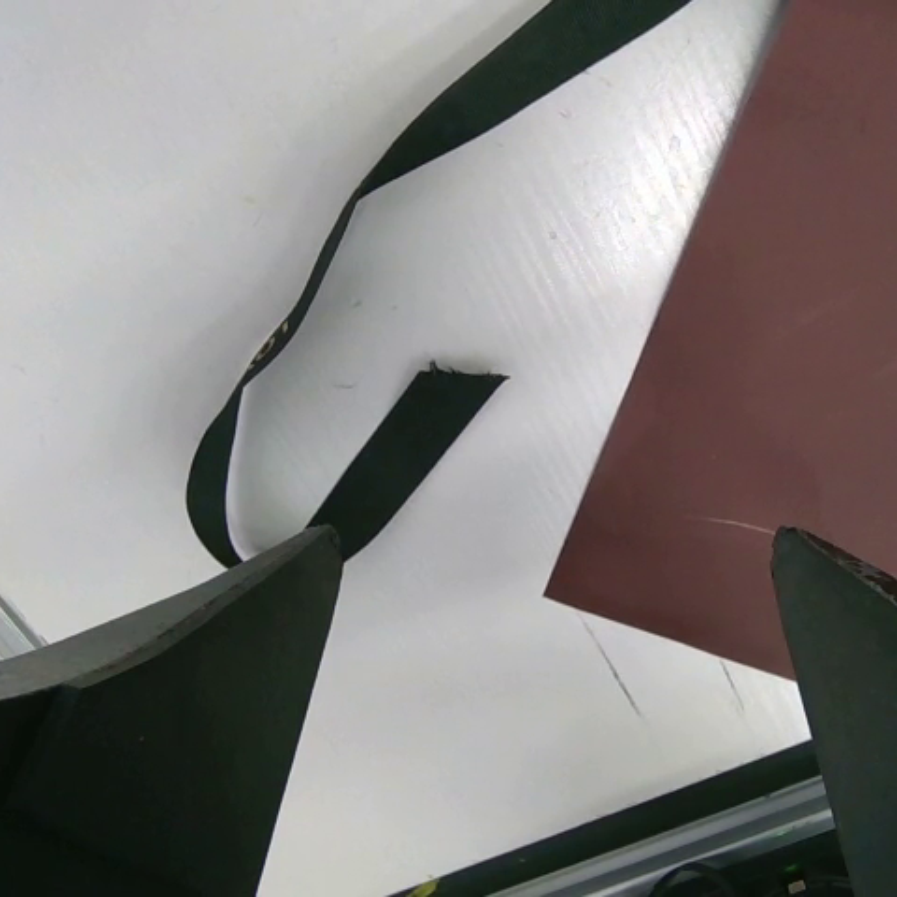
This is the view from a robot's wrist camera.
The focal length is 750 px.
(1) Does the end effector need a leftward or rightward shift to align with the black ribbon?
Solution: right
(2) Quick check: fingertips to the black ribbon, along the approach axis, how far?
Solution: 0.154 metres
